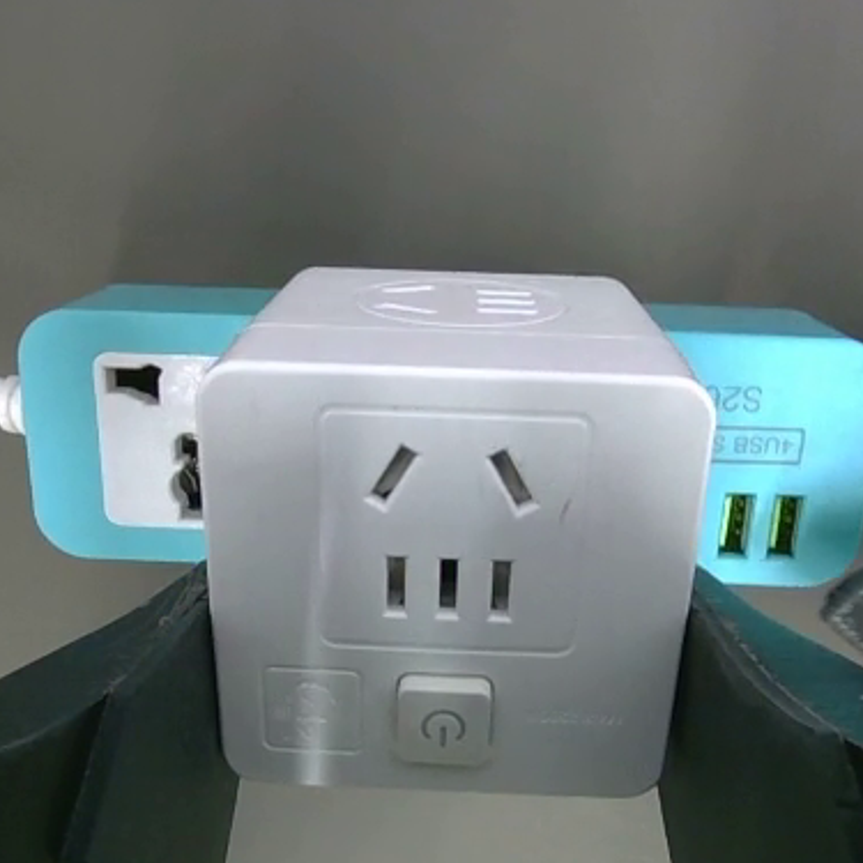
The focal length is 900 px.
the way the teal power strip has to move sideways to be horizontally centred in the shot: left.
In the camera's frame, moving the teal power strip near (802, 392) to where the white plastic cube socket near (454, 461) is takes 2.5 in to the left, 0.5 in down and 2.3 in back.
